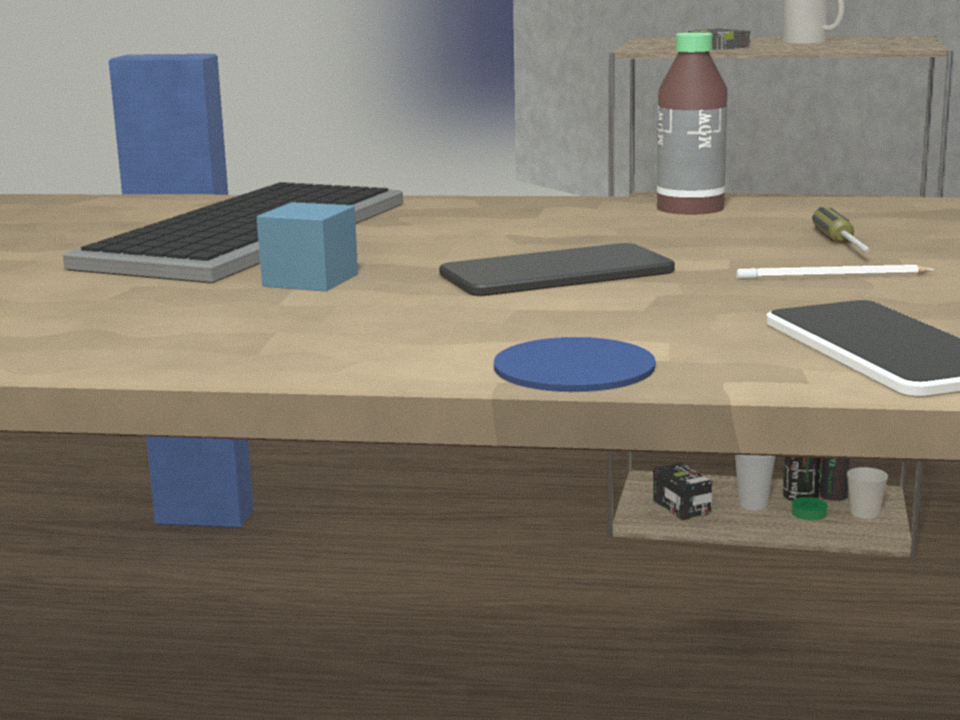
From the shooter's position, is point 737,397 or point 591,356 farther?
point 591,356

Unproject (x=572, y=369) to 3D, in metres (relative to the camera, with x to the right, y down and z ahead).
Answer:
(0.050, 0.005, 0.759)

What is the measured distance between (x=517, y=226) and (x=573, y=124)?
491.1 centimetres

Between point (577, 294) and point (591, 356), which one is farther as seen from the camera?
point (577, 294)

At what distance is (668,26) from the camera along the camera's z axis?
5326mm

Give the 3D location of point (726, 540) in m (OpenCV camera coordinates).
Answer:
(0.463, 0.339, 2.613)

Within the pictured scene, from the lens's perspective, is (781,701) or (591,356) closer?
(591,356)

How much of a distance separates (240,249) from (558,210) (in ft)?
1.009

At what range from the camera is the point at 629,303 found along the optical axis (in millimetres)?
903

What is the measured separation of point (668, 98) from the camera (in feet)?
3.781

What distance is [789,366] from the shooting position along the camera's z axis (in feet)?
2.518

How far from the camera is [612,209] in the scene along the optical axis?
3.939 feet

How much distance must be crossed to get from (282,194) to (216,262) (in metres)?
0.243

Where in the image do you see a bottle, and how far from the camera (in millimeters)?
(692, 131), 1150 millimeters

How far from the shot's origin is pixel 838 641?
225.4cm

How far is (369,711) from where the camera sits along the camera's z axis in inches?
82.15

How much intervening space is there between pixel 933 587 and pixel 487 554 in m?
0.796

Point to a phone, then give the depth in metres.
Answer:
(877,344), 0.775 metres

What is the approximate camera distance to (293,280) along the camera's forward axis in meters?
0.957
